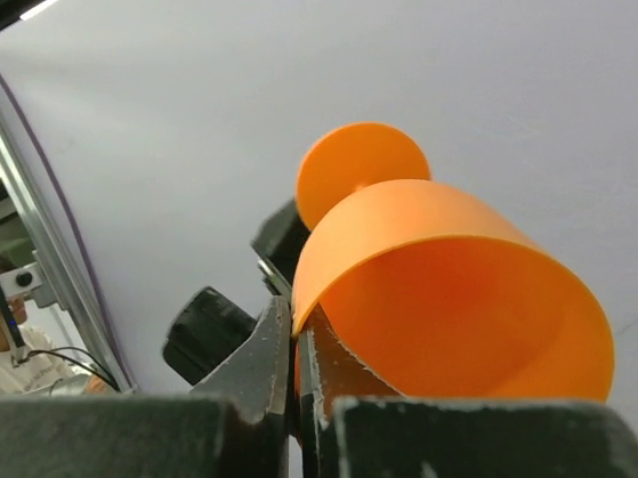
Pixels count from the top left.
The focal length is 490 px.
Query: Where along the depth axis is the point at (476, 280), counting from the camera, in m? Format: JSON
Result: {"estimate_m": 0.167}
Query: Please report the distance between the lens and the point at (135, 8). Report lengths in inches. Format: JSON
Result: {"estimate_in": 27.6}
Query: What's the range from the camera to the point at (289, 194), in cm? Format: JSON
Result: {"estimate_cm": 70.9}
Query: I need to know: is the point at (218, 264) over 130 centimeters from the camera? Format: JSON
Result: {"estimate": false}
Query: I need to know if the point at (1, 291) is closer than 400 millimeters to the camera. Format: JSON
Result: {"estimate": false}
